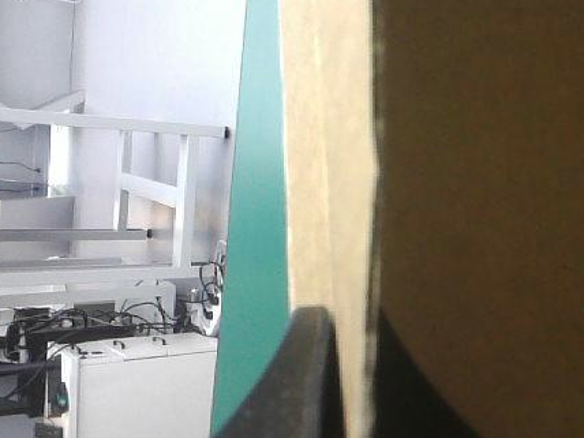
depth offset point (x=40, y=396) relative to point (x=285, y=403) ... 2.2 metres
point (x=392, y=344) distance from lens ... 0.1 metres
point (x=82, y=295) distance from lens ... 2.7 metres
straight-line distance point (x=205, y=358) to point (x=175, y=367) ... 0.1 metres
